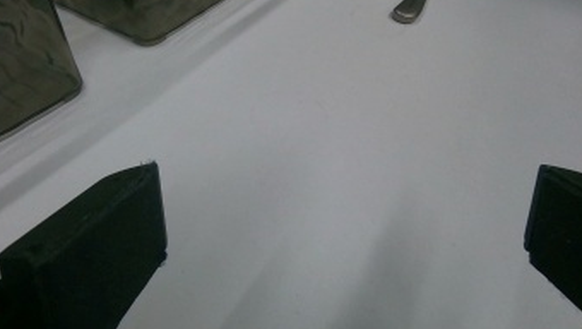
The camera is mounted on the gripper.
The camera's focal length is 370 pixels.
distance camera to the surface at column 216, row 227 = 151 mm
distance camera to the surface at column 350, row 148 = 183 mm
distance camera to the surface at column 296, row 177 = 170 mm
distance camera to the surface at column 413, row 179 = 175 mm
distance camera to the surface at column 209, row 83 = 202 mm
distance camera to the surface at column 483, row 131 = 200 mm
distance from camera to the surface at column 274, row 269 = 142 mm
